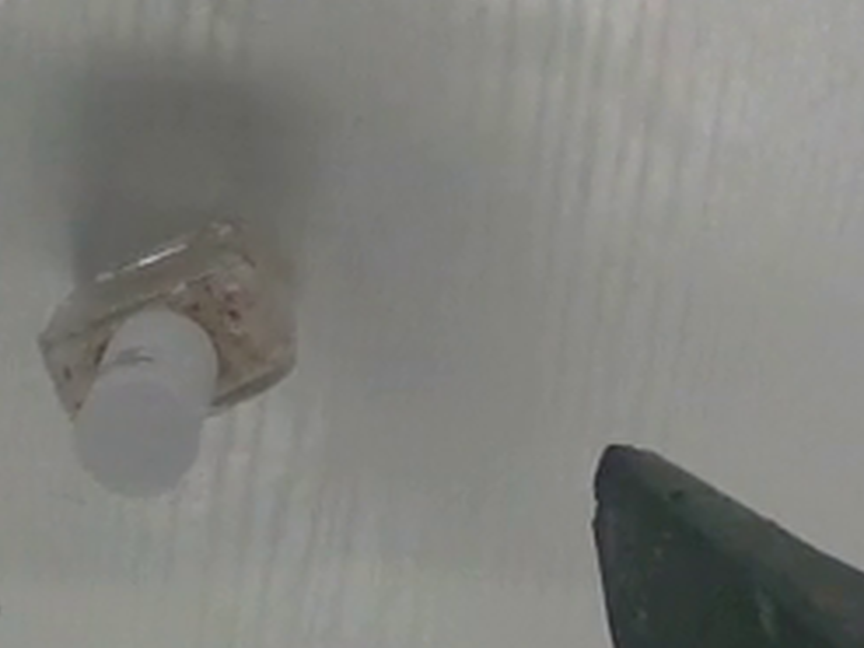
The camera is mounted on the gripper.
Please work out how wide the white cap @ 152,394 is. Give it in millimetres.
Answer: about 15 mm
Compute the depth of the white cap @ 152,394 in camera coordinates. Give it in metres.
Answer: about 0.172 m
